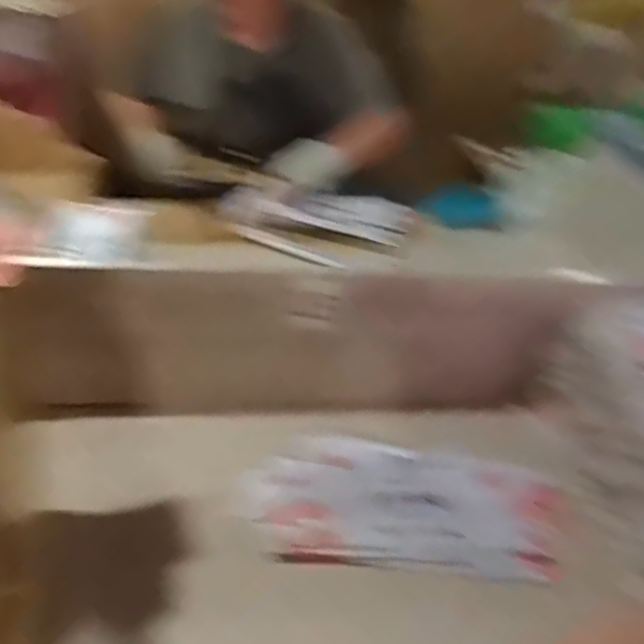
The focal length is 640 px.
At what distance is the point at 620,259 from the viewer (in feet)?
3.56

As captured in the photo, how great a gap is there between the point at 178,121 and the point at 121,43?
411 millimetres

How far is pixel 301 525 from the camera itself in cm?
67.6

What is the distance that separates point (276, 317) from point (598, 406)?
394 millimetres

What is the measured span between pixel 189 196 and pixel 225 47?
38.4 centimetres

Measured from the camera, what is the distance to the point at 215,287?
2.358ft

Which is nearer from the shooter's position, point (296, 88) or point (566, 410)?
point (566, 410)

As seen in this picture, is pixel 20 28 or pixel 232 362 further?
pixel 20 28

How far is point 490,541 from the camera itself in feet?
2.21

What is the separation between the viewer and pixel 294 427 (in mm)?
779

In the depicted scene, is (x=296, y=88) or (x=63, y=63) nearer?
(x=296, y=88)

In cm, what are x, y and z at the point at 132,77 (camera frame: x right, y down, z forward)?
(-48.6, -62.5, 163.2)

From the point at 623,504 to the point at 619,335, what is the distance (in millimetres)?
192

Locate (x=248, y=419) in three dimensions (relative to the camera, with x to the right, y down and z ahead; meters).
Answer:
(-0.087, 0.116, 0.759)

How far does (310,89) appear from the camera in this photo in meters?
1.35

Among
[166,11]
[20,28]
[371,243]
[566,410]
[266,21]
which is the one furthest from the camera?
[20,28]

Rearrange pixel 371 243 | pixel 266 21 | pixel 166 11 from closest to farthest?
pixel 371 243 → pixel 266 21 → pixel 166 11

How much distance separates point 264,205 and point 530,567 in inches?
30.93

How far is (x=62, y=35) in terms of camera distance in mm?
1644

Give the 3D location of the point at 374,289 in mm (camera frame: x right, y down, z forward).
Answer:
(63, -39, 764)

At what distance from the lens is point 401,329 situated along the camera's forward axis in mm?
796

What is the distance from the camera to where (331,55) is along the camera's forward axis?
1.25 meters

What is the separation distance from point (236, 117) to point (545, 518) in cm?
110.8
